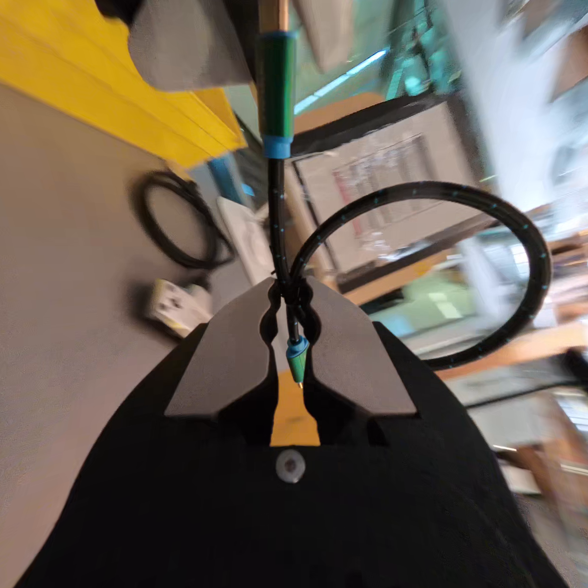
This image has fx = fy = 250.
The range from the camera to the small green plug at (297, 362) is 14.7 centimeters.
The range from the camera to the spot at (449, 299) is 433.6 centimeters.
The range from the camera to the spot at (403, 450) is 5.6 centimeters.
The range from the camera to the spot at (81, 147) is 22.6 centimeters.
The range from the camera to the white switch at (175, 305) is 22.8 centimeters.
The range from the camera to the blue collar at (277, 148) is 8.6 centimeters.
